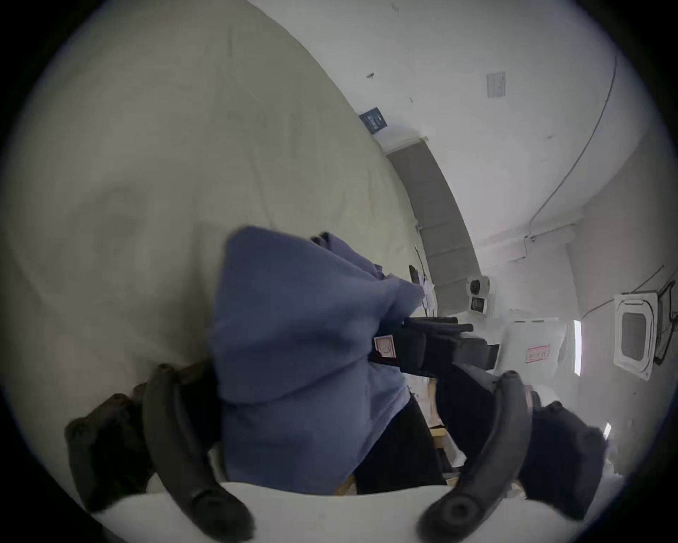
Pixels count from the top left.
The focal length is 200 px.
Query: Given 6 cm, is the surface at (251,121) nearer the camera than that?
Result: no
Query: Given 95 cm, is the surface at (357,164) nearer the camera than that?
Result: yes
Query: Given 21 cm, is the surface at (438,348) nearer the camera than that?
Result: yes
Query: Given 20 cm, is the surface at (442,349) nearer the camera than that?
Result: yes
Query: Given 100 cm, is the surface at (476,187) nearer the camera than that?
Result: no
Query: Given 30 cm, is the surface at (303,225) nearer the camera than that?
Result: yes
